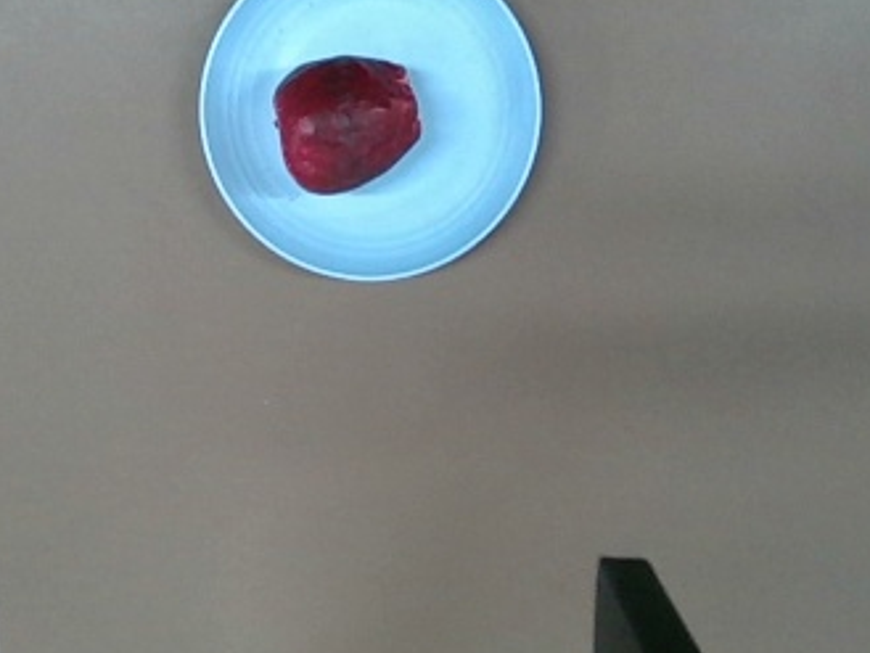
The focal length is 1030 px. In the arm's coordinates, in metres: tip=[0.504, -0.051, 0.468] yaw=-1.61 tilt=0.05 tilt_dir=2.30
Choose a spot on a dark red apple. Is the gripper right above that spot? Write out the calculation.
Dark red apple: pixel (345, 112)
Where the gripper would land: (369, 240)
Gap right in the image ≈ -0.010 m
Gap up in the image ≈ 0.077 m
Image right, in the arm's axes = (cos(yaw), sin(yaw)) = (cos(-1.61), sin(-1.61)) = (-0.039, -0.999)
Image up, in the arm's axes = (-sin(yaw), cos(yaw)) = (0.999, -0.039)
Move = gap right * image right + gap up * image up = -0.010 * (-0.039, -0.999) + 0.077 * (0.999, -0.039) = (0.077, 0.007) m
Goal = tip + move = (0.504, -0.051) + (0.077, 0.007) = (0.581, -0.044) m
Distance to move = sqrt(0.077^2 + 0.007^2) = 0.077 m
Lined up (within 0.02 m)? 0.077 >= 0.02, so no
